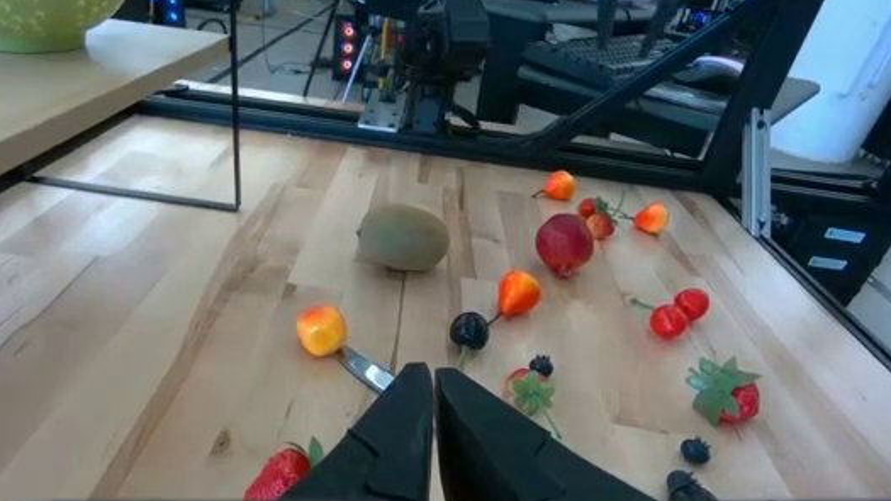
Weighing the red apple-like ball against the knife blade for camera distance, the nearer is the knife blade.
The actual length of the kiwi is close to 0.071 meters.
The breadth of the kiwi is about 0.049 meters.
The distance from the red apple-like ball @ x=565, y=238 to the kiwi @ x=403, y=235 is 0.137 meters.
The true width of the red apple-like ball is 0.044 meters.
